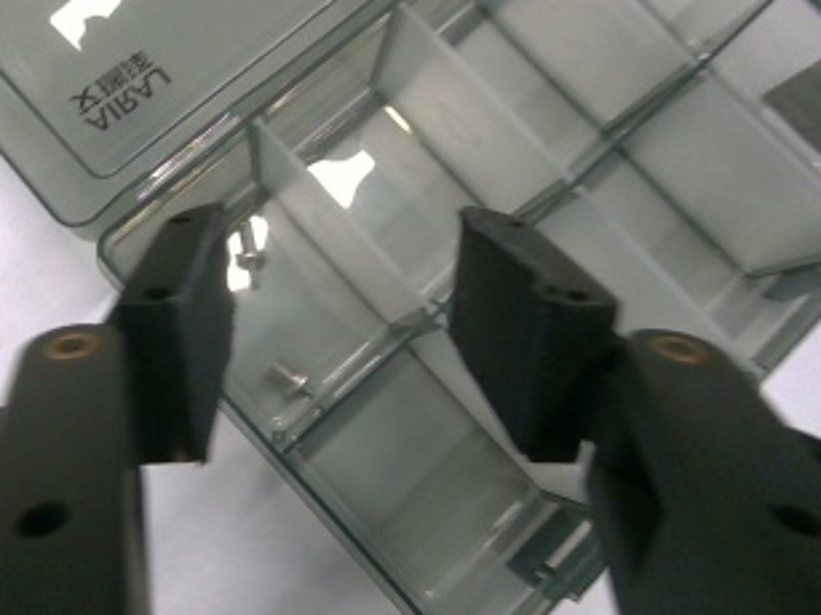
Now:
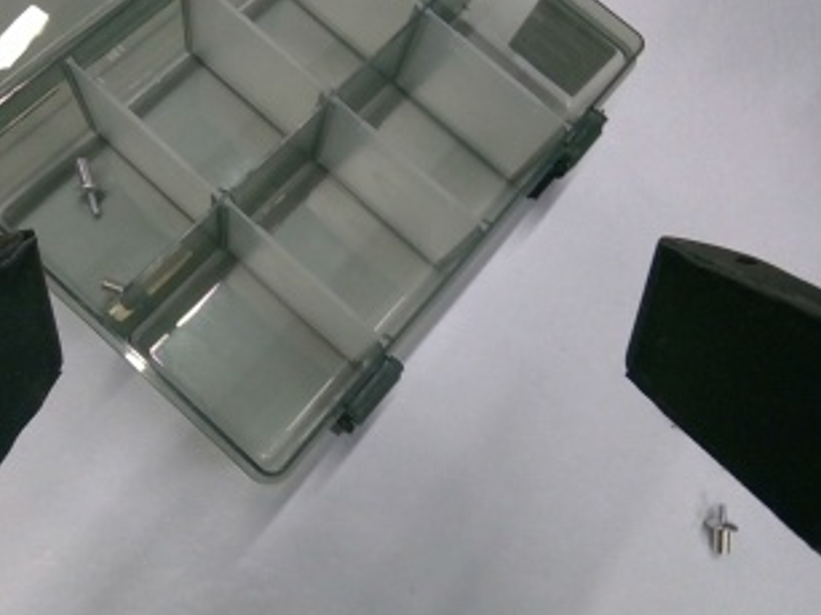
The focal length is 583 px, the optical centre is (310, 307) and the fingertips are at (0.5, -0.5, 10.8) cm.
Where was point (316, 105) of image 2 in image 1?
[547, 189]
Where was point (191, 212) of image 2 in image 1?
[369, 296]
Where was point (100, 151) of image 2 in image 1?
[260, 204]
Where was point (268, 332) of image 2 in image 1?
[442, 438]
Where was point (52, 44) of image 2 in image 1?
[227, 85]
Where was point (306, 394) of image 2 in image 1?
[480, 520]
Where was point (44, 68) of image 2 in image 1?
[228, 130]
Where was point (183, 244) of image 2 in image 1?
[370, 345]
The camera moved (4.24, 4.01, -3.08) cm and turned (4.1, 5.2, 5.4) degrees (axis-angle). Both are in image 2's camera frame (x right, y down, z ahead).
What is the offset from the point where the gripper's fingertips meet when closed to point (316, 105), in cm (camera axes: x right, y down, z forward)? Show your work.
Match in image 1: (547, 189)
Lens distortion: small
Without the rotation = (547, 189) rotated by (-4.1, -5.2, -5.4) degrees = (475, 216)
Shift in x = 475 - 316 = 159 px
Pixels from centre = 475 - 310 = 165 px
Depth = (focal length * move right - pixels from centre * move ahead) / shift = (583 * 4.24 - 165 * (-3.08)) / 159 = (2471.92 - (-508.2)) / 159 = 2980.12 / 159 = 18.7 cm
Right of the camera = (x - centre x) * depth / focal length = (316 - 310) * 18.7 / 583 = 0.2 cm
Down from the camera = (y - centre y) * depth / focal length = (105 - 307) * 18.7 / 583 = -6.5 cm
From the fingertips = (right, down, depth) - fingertips = (0.2, -6.5, 18.7) - (0.5, -0.5, 10.8) = (-0.3, -6.0, 7.9) cm
Between the fingers? no
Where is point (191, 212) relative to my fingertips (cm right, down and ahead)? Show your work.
Match in image 1: (369, 296)
Lens distortion: small
Without the rotation = (369, 296) rotated by (-4.1, -5.2, -5.4) degrees = (317, 335)
Shift in x = 317 - 191 = 126 px
Pixels from centre = 317 - 310 = 7 px
Depth = (focal length * move right - pixels from centre * move ahead) / shift = (583 * 4.24 - 7 * (-3.08)) / 126 = (2471.92 - (-21.56)) / 126 = 2493.48 / 126 = 19.8 cm
Right of the camera = (x - centre x) * depth / focal length = (191 - 310) * 19.8 / 583 = -4.0 cm
Down from the camera = (y - centre y) * depth / focal length = (212 - 307) * 19.8 / 583 = -3.2 cm
From the fingertips = (right, down, depth) - fingertips = (-4.0, -3.2, 19.8) - (0.5, -0.5, 10.8) = (-4.5, -2.7, 9.0) cm
Between the fingers? no
